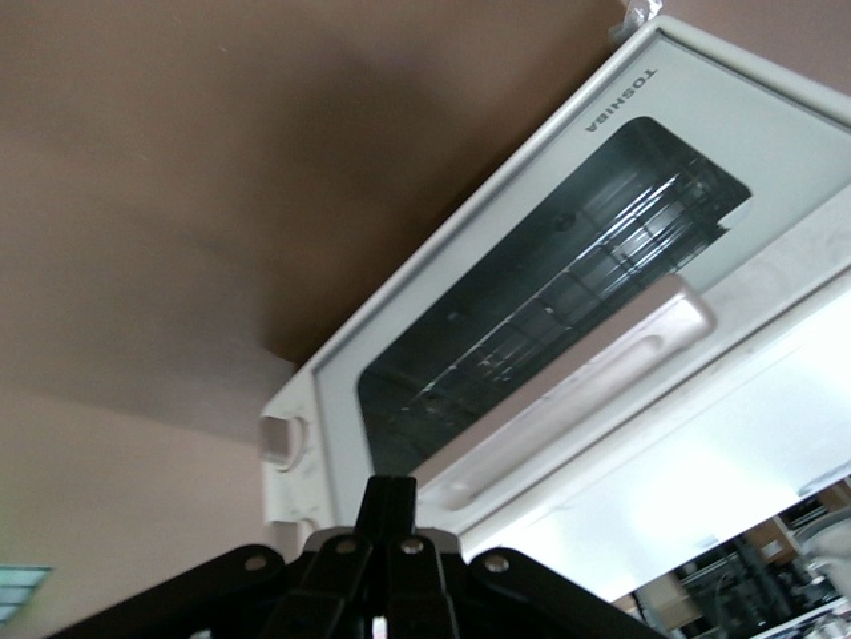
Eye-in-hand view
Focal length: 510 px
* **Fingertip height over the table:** 0.21 m
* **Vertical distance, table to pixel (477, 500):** 0.19 m
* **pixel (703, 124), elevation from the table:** 0.11 m
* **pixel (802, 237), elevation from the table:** 0.18 m
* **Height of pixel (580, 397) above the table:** 0.19 m
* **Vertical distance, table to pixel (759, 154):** 0.14 m
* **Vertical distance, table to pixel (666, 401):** 0.20 m
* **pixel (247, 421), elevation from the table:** 0.00 m
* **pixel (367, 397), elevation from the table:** 0.09 m
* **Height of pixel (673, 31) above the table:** 0.05 m
